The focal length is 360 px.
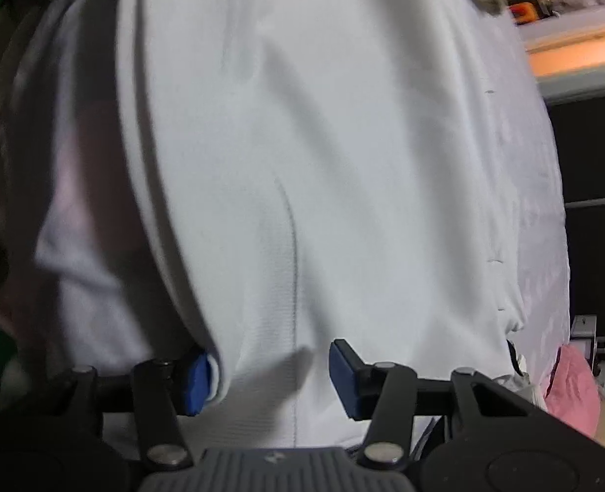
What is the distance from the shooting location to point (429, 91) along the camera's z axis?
30.3cm

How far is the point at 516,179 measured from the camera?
622mm

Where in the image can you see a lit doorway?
(599, 40)

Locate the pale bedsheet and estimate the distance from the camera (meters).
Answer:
(545, 223), 0.845 meters

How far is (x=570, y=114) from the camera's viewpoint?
1.924m

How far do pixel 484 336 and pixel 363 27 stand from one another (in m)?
0.309

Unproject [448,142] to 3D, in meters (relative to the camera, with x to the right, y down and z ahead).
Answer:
(0.134, -0.095, 0.310)

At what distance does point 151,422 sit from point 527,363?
0.777 m

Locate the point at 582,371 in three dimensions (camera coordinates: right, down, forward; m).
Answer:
(0.871, 0.371, 0.842)

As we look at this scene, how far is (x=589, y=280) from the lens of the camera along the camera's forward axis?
1.905 meters

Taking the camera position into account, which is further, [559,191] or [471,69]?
[559,191]

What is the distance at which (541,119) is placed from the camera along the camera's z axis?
109.2cm

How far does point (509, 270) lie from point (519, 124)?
47.6 centimetres

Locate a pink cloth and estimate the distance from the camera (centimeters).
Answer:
(574, 391), 74.7 centimeters

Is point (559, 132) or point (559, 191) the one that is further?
point (559, 132)

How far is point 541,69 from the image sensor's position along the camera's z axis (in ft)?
10.101

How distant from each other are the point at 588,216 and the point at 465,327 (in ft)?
7.829

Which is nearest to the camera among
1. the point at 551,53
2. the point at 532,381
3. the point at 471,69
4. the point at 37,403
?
the point at 37,403

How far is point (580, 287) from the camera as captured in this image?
1.950 meters

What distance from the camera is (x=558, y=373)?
0.844 m
